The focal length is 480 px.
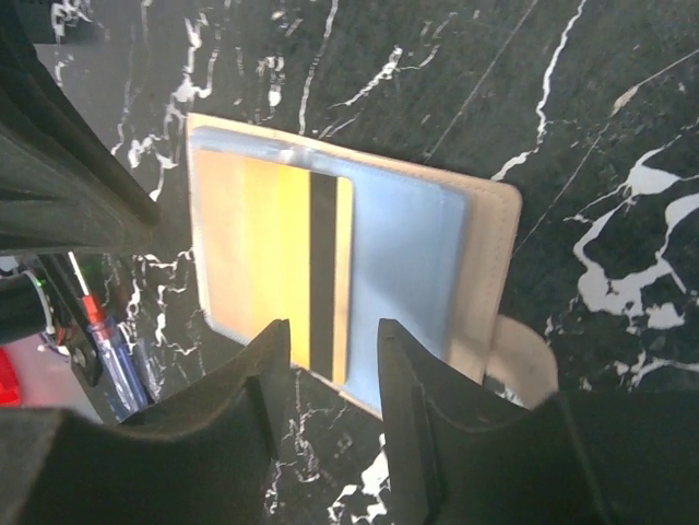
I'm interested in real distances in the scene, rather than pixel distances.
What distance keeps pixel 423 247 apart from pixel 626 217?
2.25 inches

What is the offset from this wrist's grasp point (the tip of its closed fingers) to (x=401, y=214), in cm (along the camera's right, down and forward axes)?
(2.8, -3.4, 0.4)

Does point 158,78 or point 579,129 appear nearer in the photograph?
point 579,129

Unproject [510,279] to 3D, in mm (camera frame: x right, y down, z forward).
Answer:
(48, 5, 141)

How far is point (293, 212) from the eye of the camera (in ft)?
0.596

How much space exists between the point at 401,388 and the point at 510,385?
6.7 centimetres

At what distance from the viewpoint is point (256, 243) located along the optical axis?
20.0 cm

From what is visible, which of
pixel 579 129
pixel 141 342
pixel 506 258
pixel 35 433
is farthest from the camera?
pixel 141 342

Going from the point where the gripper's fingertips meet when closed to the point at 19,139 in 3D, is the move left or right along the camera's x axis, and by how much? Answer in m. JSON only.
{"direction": "left", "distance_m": 0.101}

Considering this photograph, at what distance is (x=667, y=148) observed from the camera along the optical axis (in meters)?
0.107

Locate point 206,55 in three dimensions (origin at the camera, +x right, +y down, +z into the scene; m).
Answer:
(-0.062, -0.090, 0.204)

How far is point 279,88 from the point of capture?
0.595ft

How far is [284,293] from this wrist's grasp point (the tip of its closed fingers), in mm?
52

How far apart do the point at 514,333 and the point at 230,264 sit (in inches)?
5.02

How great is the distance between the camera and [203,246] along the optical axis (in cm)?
22.6

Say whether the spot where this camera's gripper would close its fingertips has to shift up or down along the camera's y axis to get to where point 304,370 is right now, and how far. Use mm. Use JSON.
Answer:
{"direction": "down", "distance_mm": 32}

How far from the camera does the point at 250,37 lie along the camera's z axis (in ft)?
0.602

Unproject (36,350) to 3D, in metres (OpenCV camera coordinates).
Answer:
(-0.408, 0.114, 0.601)

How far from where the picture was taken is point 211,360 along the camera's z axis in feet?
0.931

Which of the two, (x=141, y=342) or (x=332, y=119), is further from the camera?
(x=141, y=342)

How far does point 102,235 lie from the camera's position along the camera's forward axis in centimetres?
19.6

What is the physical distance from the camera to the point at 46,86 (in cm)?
18.0

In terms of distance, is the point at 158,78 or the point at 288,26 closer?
the point at 288,26

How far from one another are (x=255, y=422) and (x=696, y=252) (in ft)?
0.344

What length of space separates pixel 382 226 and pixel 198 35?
0.124m

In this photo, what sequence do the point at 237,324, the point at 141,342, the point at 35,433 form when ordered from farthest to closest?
the point at 141,342 → the point at 237,324 → the point at 35,433
